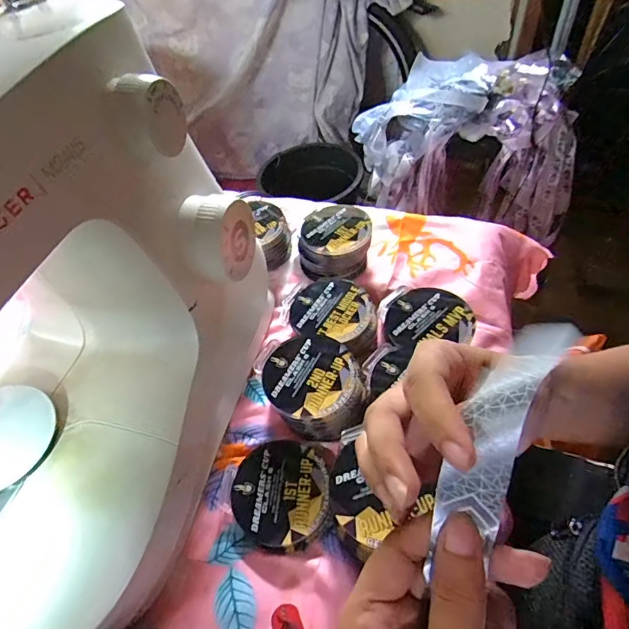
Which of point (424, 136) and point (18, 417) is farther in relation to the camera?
point (424, 136)

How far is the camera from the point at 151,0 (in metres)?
1.29

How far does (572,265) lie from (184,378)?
3.768ft

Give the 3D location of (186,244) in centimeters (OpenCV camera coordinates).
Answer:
(-9.4, -5.1, 32.3)

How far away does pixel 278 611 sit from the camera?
0.28 meters

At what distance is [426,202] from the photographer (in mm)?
1103

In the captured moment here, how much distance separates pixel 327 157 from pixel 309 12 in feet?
1.42

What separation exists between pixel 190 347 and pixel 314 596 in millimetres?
189

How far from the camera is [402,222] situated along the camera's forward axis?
20.03 inches

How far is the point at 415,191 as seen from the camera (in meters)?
1.05

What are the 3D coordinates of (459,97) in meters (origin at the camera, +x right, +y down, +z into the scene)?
(0.297, -0.445, 0.905)

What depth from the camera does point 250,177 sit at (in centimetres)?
173.3

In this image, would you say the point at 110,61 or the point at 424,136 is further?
the point at 424,136

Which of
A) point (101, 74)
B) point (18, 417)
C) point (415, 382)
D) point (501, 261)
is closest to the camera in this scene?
point (415, 382)

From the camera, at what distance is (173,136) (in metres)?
0.27

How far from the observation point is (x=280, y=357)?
36.7 centimetres

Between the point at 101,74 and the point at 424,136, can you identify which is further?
the point at 424,136

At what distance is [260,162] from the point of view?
1666mm

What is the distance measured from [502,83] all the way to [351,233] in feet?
2.56

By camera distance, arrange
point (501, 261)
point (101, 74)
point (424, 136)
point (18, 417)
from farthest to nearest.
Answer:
point (424, 136)
point (501, 261)
point (18, 417)
point (101, 74)

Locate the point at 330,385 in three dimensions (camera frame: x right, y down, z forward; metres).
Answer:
(0.013, 0.055, 0.345)

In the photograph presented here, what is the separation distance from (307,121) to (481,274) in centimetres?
120.0

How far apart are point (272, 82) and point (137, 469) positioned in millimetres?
1455
